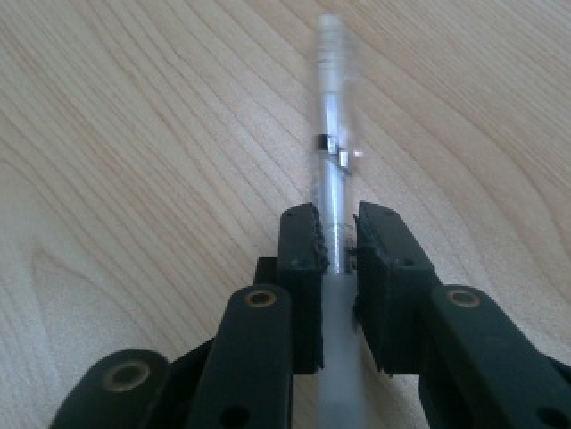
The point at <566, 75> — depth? 0.130 metres
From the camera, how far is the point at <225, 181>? 0.125 metres
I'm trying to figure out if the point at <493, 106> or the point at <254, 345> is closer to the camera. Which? The point at <254, 345>
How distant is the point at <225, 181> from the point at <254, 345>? 0.075 metres
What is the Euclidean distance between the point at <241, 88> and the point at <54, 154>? 0.067 metres
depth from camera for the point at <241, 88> 0.138 metres
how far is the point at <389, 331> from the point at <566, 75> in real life 0.120 metres
